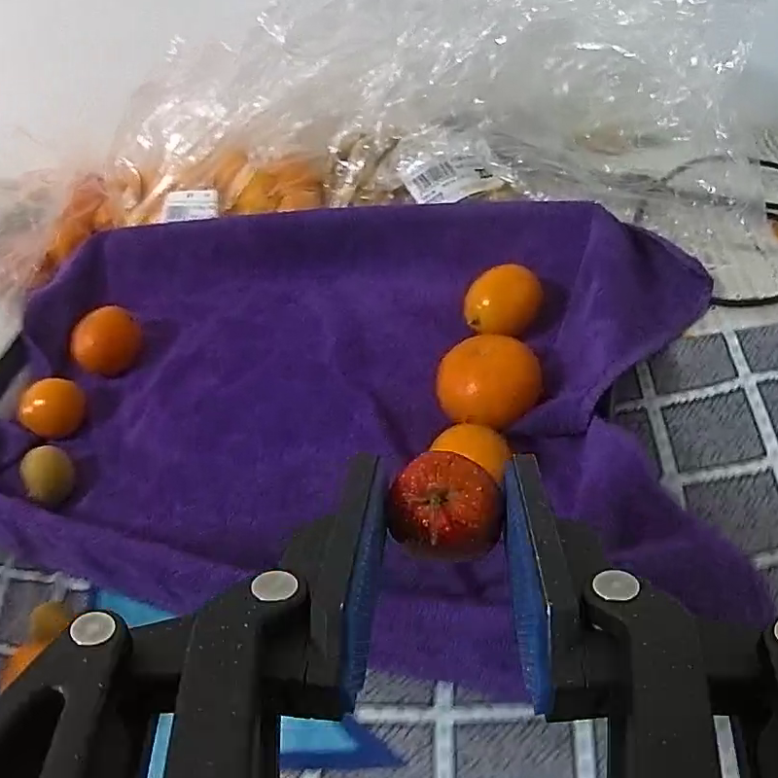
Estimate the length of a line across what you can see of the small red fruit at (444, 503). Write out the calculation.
Real size ≈ 2.0 cm
Edges: (444, 451), (444, 558)
Size in pixels = 558 - 451 = 107 px
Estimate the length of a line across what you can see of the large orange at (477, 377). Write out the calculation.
Real size ≈ 4.0 cm
Edges: (437, 369), (540, 390)
Size in pixels = sqrt((540 - 437)^2 + (390 - 369)^2) = 105 px
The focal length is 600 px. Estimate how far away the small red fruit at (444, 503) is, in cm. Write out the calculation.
Distance = focal length * real size / size in pixels = 600 * 2.0 / 107 = 11.2 cm
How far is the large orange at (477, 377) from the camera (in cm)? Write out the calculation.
Distance = focal length * real size / size in pixels = 600 * 4.0 / 105 = 22.9 cm
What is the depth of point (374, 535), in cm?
9.7
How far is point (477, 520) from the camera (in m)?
0.105
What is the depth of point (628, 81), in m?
0.327
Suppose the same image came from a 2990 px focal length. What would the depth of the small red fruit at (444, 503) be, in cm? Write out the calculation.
Distance = focal length * real size / size in pixels = 2990 * 2.0 / 107 = 55.9 cm
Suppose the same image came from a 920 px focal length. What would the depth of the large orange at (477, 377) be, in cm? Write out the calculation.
Distance = focal length * real size / size in pixels = 920 * 4.0 / 105 = 35.0 cm
